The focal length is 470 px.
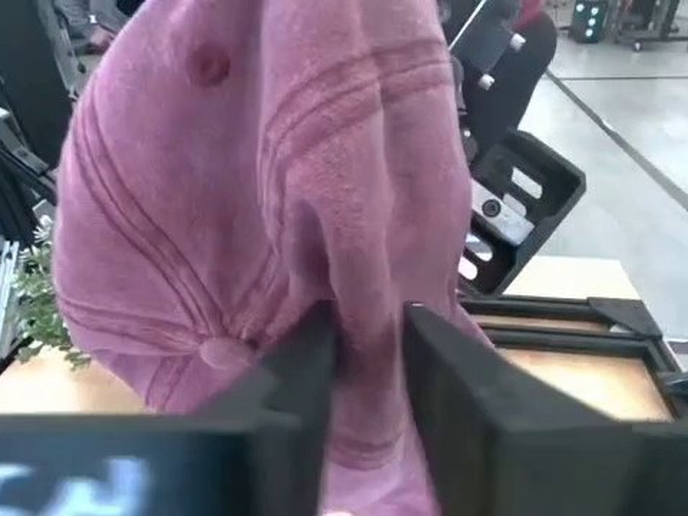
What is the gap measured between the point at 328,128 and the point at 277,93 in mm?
14

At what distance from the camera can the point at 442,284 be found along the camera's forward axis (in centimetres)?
11.5

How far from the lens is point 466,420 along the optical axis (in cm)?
7.0

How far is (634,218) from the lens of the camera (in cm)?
255.6

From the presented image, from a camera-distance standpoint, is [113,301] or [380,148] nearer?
[380,148]

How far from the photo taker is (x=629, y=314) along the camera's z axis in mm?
548

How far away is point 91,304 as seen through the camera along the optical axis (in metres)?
0.127

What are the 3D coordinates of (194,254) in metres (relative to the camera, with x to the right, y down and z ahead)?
(-0.039, -0.001, 0.120)

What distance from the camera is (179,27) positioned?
10.1 cm

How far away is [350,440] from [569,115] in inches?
179.73

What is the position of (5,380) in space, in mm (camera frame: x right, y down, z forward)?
(-398, 144, 520)

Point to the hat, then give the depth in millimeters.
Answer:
(267, 188), 104 millimeters

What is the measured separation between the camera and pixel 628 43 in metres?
5.393

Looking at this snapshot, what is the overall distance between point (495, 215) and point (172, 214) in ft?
0.357

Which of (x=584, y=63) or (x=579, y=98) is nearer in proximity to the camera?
(x=579, y=98)

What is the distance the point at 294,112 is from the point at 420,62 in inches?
1.12

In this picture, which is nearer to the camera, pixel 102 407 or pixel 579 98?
pixel 102 407

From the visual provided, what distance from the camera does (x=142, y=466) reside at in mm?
34
